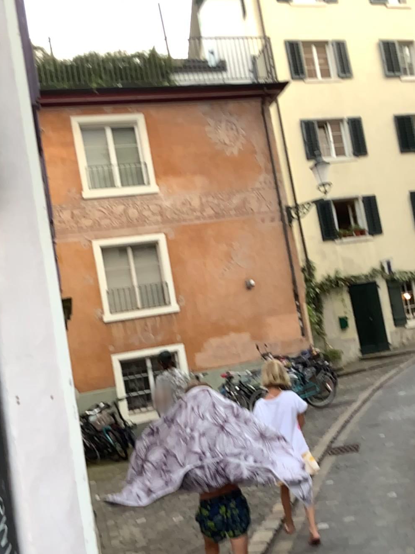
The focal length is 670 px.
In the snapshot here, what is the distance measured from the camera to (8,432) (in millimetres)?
2258

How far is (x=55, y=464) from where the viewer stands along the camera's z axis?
7.55 feet

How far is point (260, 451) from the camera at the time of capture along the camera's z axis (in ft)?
10.5

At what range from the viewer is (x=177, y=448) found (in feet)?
10.5

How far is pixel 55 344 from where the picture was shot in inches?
94.2

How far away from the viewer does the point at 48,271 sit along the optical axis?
243 centimetres

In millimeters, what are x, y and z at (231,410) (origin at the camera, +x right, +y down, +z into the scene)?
(123, 682, 3383)

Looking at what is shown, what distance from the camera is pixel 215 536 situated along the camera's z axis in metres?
3.23

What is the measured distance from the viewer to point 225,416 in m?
3.32

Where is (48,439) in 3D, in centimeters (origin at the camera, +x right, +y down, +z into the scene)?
(-55, 56, 231)

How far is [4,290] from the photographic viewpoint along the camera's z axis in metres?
2.35
